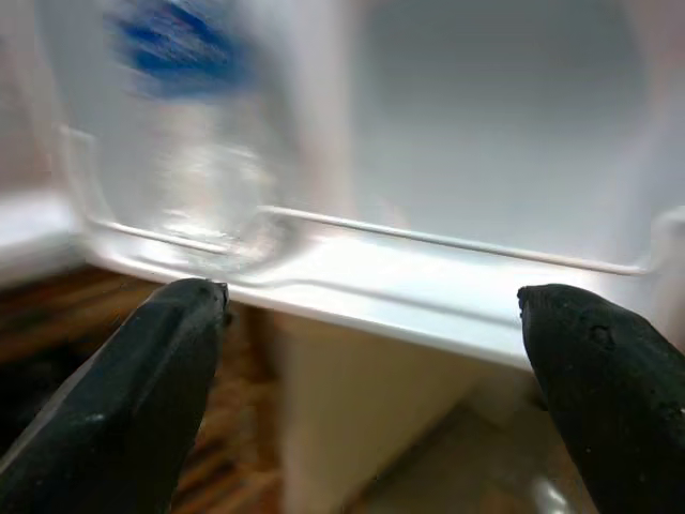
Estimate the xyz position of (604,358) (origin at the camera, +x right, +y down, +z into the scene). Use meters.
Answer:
(0.043, 0.017, 0.070)

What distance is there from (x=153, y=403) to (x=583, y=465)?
7.3 cm

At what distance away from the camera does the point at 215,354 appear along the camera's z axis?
0.301ft

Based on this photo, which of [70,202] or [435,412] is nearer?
[70,202]

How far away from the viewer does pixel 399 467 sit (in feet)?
2.794

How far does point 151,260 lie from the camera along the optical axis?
28.9 centimetres

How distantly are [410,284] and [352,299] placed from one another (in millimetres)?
37

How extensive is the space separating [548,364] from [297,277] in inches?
7.80

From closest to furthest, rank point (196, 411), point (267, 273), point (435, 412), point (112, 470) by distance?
point (112, 470)
point (196, 411)
point (267, 273)
point (435, 412)

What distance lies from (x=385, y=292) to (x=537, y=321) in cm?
17.4

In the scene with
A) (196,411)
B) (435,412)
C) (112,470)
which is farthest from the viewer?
(435,412)

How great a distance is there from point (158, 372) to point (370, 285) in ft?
0.689

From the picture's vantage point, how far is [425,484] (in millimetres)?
871

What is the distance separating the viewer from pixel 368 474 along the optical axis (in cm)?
82.5

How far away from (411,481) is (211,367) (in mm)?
903

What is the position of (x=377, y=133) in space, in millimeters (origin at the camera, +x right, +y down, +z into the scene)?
(21, -72, 259)

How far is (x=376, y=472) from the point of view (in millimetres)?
837

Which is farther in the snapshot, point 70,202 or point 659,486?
point 70,202

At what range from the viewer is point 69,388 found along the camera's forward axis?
0.060 meters

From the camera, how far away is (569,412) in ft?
0.265

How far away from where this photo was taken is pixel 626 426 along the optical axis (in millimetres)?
66

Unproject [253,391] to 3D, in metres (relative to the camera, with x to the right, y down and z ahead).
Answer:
(-0.105, 0.163, 0.508)

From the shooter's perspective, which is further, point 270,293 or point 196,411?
point 270,293
